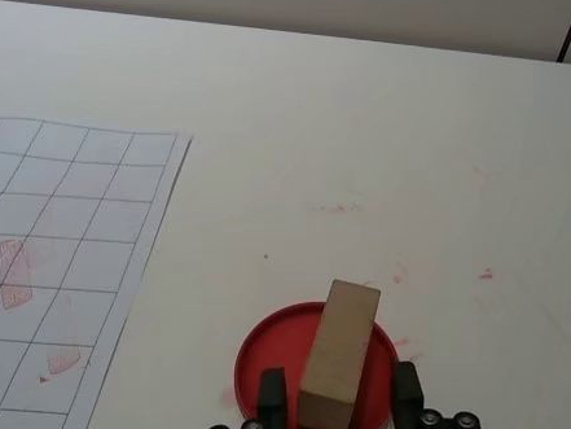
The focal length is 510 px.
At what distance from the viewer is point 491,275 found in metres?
0.245

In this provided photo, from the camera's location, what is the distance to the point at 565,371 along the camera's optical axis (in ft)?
0.695

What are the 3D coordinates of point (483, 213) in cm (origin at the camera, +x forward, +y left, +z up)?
(27.0, -10.8, 0.1)

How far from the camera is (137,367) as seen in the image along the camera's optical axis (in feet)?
0.716

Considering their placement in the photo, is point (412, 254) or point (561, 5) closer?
point (412, 254)

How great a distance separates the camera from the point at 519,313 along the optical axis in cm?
23.2

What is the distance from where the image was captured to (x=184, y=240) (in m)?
0.260

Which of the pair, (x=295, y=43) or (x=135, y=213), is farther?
(x=295, y=43)

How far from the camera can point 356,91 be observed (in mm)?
335

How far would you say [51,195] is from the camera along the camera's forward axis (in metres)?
0.278

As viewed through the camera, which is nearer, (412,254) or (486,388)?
(486,388)

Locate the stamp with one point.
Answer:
[338,350]

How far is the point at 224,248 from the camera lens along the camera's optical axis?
0.256 metres

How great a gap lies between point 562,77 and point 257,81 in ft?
0.701

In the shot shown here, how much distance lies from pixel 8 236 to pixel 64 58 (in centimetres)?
14.2

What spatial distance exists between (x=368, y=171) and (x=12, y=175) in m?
0.192

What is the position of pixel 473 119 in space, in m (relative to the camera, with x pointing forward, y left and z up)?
(0.316, -0.118, 0.059)

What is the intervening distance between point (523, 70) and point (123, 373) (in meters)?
0.322
